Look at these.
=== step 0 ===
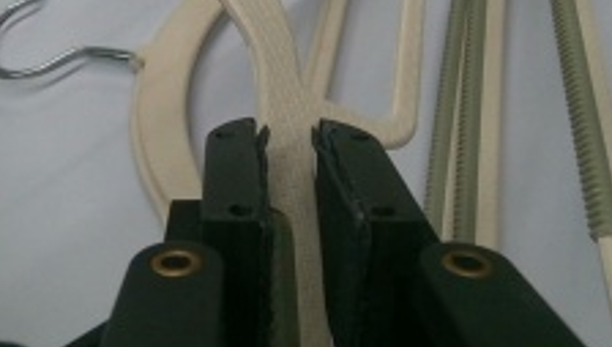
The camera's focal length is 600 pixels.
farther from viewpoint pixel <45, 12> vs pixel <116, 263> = pixel <45, 12>
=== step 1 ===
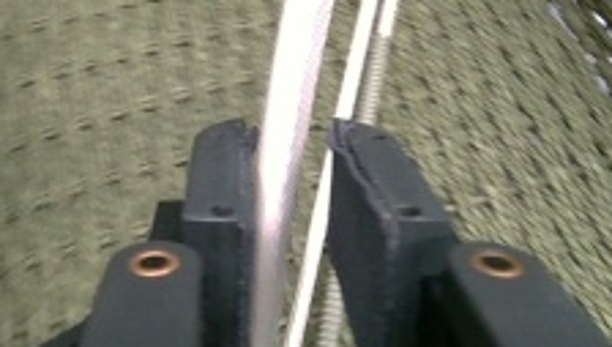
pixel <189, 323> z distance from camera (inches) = 2.4
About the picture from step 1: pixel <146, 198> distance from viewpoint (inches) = 8.3
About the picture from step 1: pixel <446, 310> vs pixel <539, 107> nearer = pixel <446, 310>
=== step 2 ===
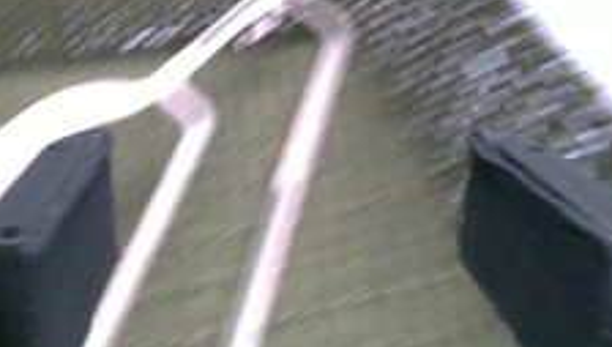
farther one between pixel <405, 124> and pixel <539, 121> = pixel <405, 124>
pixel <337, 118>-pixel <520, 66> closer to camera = pixel <520, 66>
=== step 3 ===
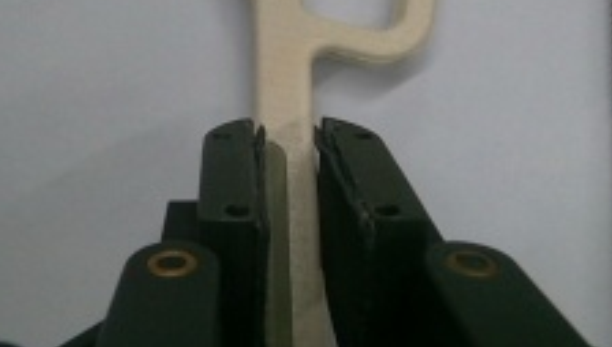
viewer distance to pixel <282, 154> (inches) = 3.9
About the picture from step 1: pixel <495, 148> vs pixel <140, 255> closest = pixel <140, 255>
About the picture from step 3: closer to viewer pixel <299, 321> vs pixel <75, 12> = pixel <299, 321>
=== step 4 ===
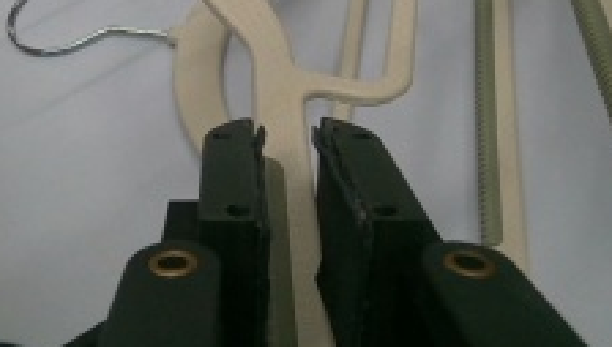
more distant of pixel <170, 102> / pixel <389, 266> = pixel <170, 102>
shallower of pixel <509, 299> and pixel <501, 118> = pixel <509, 299>
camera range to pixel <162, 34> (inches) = 9.2
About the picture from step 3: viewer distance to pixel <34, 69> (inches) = 4.6
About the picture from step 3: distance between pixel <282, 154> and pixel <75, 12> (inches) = 2.4
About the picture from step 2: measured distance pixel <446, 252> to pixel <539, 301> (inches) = 8.6
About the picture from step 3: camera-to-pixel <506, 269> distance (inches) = 2.9
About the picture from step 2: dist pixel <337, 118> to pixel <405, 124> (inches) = 1.5
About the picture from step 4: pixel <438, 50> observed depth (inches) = 9.0
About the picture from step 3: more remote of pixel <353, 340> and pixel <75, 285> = pixel <75, 285>
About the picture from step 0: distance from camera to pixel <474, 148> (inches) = 7.8
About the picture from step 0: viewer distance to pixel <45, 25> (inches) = 9.7
